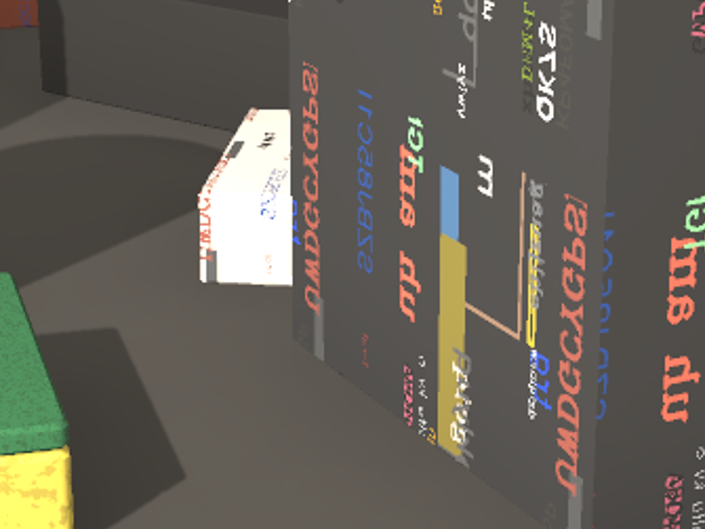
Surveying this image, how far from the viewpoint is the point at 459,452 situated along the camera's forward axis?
0.507 meters

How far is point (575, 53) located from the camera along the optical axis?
43.5cm

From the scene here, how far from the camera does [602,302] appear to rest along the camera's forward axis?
17.39 inches

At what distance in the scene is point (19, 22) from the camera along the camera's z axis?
0.910 m

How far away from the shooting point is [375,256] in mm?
529
